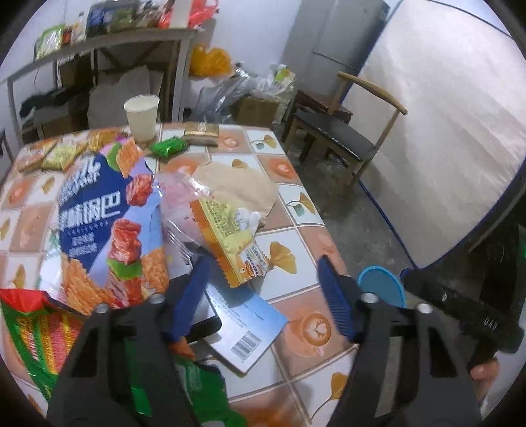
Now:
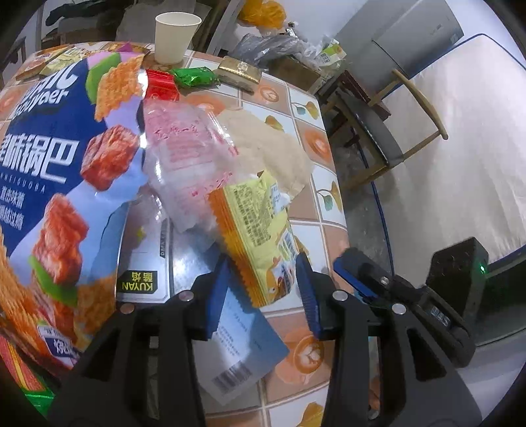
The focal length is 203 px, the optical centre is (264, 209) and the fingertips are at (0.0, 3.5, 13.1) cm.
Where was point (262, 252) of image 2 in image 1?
[230, 241]
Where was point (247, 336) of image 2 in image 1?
[249, 311]
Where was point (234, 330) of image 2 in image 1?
[238, 308]
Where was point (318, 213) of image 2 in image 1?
[291, 220]
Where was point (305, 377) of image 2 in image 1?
[319, 350]
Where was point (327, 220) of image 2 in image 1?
[301, 222]
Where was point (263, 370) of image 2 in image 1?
[269, 337]
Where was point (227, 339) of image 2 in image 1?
[234, 315]
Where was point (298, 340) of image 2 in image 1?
[302, 318]
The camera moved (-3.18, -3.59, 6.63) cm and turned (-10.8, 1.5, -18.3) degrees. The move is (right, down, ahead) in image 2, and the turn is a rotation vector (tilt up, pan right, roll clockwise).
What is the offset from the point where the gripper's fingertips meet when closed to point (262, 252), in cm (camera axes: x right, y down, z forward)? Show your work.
In image 1: (230, 241)
Lens distortion: small
With the camera's turn undone = (230, 241) rotated by (10.8, -1.5, 18.3) degrees = (223, 190)
Shift in y = 190 - 252 = -62 px
Pixels from centre = 190 - 209 = -19 px
Depth = (focal length × move down - pixels from centre × move ahead) / shift = (203 × (-3.59) - (-19) × 6.63) / (-62) = (-728.77 - (-125.97)) / (-62) = -602.8 / (-62) = 9.7 cm
Right of the camera = (x - centre x) × depth / focal length = (262 - 264) × 9.7 / 203 = -0.1 cm
Down from the camera = (y - centre y) × depth / focal length = (252 - 209) × 9.7 / 203 = 2.1 cm
Offset = (right, down, depth) - fingertips = (-0.1, 2.1, 9.7) - (0.0, 3.5, 13.1) = (-0.1, -1.4, -3.4) cm
Is that point where the fingertips would close? no
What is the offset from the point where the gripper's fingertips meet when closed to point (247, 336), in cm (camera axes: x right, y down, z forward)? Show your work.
In image 1: (249, 311)
Lens distortion: too large to triangulate
Depth ≈ 12.1 cm
Right of the camera ≈ -1.2 cm
Down from the camera ≈ 8.9 cm
Offset = (right, down, depth) - fingertips = (-1.2, 8.9, 12.1) - (0.0, 3.5, 13.1) = (-1.2, 5.4, -1.0) cm
Is that point where the fingertips would close? no
